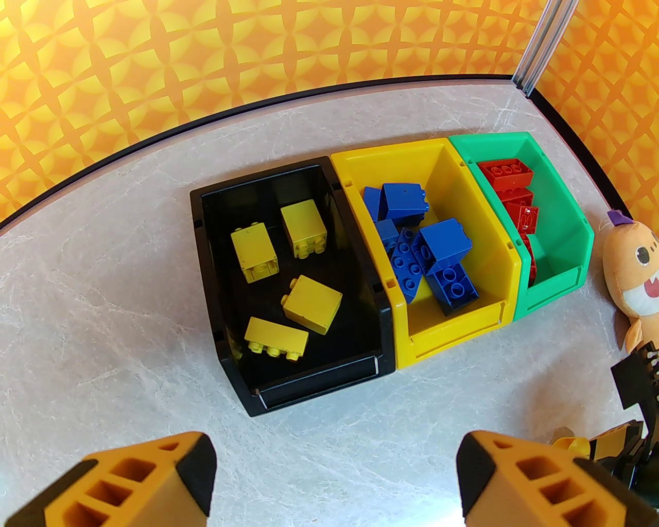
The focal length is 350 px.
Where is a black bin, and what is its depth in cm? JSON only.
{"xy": [314, 390], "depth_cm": 25.1}
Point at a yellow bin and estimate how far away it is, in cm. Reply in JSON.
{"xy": [453, 334], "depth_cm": 26.6}
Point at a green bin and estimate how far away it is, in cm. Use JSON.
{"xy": [556, 288], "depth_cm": 28.8}
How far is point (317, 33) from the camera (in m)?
0.350
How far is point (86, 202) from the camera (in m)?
0.344
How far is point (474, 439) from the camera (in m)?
0.082
